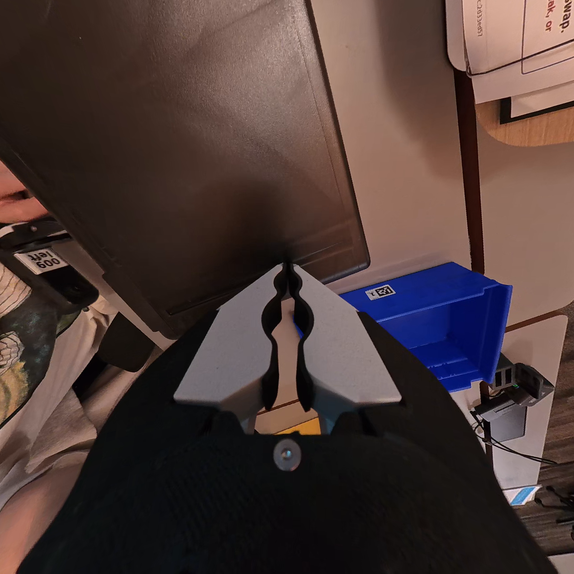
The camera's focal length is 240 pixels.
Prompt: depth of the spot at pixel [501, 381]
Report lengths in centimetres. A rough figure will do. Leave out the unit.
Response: 51

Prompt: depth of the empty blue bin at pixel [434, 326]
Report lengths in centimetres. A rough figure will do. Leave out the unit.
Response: 48

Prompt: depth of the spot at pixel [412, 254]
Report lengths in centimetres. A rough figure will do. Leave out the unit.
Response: 39

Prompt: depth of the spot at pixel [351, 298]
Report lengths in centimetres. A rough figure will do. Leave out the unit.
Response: 40

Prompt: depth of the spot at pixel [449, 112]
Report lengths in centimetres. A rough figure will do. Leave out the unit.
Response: 29

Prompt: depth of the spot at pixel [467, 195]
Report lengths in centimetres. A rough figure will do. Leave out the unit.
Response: 35

